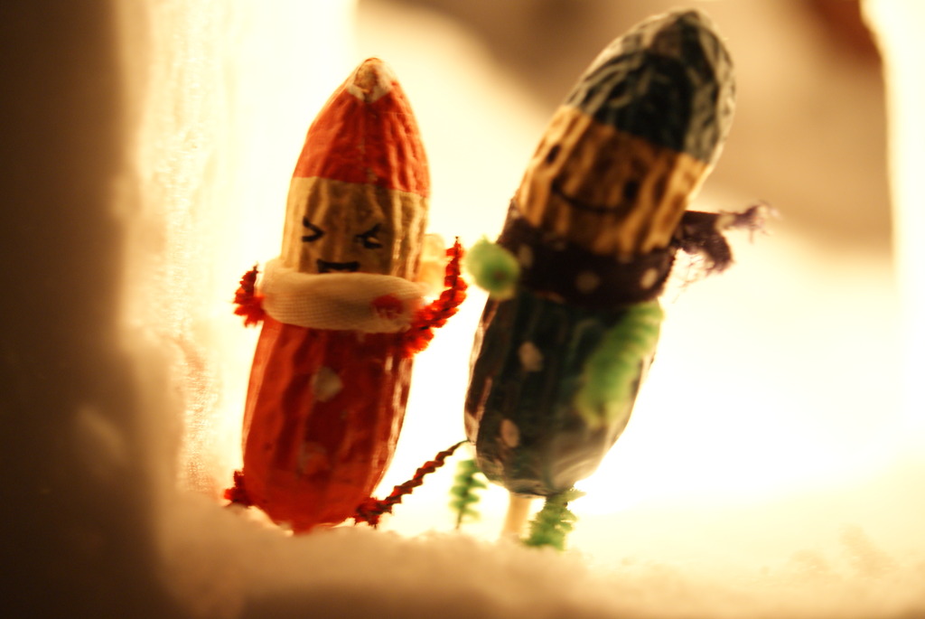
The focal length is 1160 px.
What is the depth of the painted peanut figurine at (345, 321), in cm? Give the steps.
Edges: (363, 60), (336, 525)
Physical span ≈ 5.0 cm
Span in pixels = √((363 − 336)² + (525 − 60)²) = 466 px
Distance from the camera = focal length × physical span / span in pixels = 1160 × 5.0 / 466 = 12.4 cm
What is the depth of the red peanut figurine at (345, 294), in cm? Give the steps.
Edges: (364, 61), (342, 522)
Physical span ≈ 5.0 cm
Span in pixels = √((364 − 342)² + (522 − 61)²) = 462 px
Distance from the camera = focal length × physical span / span in pixels = 1160 × 5.0 / 462 = 12.6 cm
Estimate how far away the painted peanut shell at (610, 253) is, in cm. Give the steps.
Edges: (731, 55), (477, 466)
Physical span ≈ 5.1 cm
Span in pixels = √((731 − 477)² + (466 − 55)²) = 483 px
Distance from the camera = focal length × physical span / span in pixels = 1160 × 5.1 / 483 = 12.2 cm
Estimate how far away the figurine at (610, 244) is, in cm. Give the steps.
Edges: (734, 66), (476, 464)
Physical span ≈ 5.0 cm
Span in pixels = √((734 − 476)² + (464 − 66)²) = 474 px
Distance from the camera = focal length × physical span / span in pixels = 1160 × 5.0 / 474 = 12.2 cm
